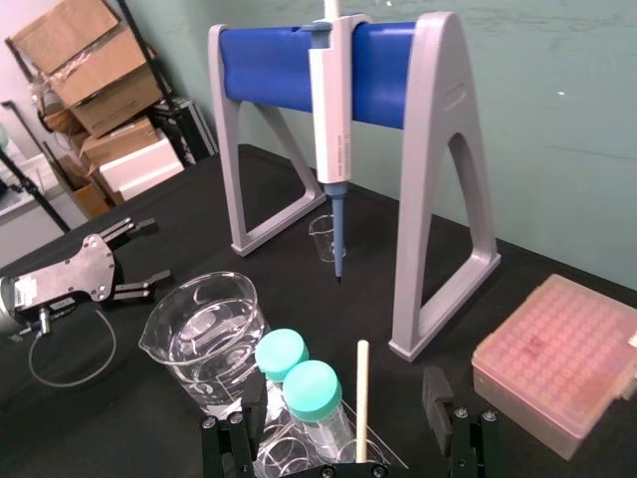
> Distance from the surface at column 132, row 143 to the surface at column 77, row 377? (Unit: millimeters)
1421 millimeters
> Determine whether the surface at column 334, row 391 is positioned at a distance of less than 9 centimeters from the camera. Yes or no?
no
